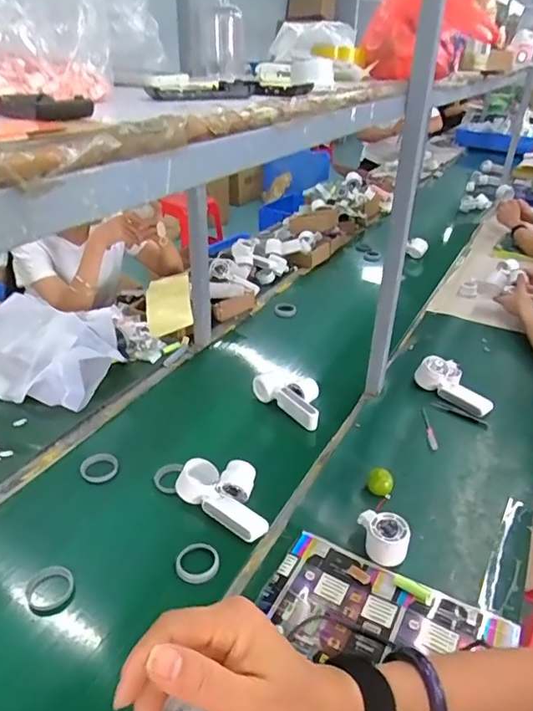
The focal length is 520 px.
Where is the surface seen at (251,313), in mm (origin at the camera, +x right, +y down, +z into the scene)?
(-41, -113, 1413)

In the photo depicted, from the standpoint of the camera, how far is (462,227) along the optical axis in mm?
2294

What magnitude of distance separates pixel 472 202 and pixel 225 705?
7.715 feet

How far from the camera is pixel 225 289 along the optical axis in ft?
4.50

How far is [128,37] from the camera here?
20.91 inches

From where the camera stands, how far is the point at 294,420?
1022mm

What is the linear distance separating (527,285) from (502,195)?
2.495ft

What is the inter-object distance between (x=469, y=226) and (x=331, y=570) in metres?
1.96

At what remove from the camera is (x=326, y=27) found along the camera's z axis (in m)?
1.21

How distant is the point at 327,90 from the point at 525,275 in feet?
3.12

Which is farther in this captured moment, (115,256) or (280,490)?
(115,256)

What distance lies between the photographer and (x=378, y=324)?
103.0 cm

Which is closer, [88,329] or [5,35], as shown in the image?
[5,35]

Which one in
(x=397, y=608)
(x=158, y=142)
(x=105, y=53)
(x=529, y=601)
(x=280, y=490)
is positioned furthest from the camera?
(x=529, y=601)

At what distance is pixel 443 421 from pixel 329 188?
145.5 centimetres

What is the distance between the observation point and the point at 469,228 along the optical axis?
2296 mm

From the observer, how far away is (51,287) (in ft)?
4.57

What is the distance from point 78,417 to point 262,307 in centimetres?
60.4

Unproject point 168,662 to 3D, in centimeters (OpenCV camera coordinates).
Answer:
(-4.8, 15.0, 25.4)

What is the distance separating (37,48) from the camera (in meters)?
0.44

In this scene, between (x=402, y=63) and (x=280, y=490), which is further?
(x=280, y=490)

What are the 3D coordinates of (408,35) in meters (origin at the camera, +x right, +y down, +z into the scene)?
(0.220, -0.495, 0.816)

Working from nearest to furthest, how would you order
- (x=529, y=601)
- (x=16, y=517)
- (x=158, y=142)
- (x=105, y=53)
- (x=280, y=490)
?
1. (x=158, y=142)
2. (x=105, y=53)
3. (x=16, y=517)
4. (x=280, y=490)
5. (x=529, y=601)
